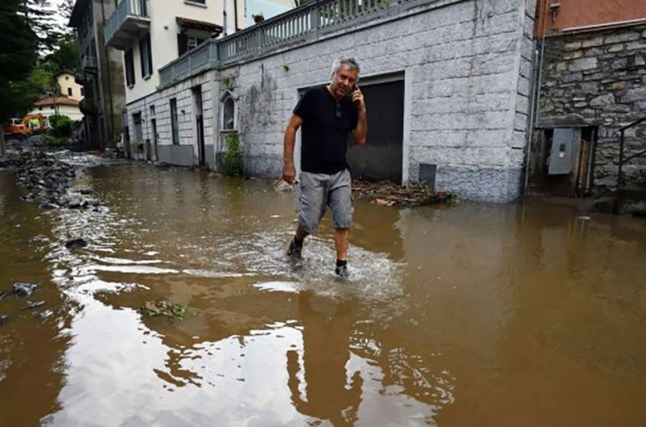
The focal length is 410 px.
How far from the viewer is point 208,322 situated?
255 cm

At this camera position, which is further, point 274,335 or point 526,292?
point 526,292

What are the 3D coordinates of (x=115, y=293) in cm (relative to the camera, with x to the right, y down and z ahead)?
(-153, 59, 300)

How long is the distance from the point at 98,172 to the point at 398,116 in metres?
11.5

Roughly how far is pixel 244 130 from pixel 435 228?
337 inches

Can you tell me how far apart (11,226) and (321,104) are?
15.3 ft

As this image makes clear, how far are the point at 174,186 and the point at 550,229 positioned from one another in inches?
327

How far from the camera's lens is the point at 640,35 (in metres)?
5.90

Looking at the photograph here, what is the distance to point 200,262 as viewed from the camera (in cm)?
375

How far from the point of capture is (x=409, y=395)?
1.82 m

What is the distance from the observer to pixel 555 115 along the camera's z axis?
22.3 feet

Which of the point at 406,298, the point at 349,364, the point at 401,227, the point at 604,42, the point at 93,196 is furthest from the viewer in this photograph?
the point at 93,196

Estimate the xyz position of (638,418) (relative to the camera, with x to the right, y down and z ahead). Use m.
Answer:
(1.28, 0.83, 1.65)

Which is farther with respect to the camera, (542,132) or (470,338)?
(542,132)

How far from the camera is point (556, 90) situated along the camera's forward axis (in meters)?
6.76

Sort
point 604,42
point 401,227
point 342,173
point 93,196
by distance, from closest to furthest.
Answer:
point 342,173
point 401,227
point 604,42
point 93,196

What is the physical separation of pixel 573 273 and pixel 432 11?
217 inches

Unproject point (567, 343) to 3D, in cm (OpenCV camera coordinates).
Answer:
(135, 72, 226)

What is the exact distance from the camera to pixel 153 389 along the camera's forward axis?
1.86 m

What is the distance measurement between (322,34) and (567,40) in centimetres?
496

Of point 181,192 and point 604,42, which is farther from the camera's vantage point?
point 181,192

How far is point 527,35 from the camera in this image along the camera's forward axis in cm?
645

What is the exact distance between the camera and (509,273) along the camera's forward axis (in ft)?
11.4
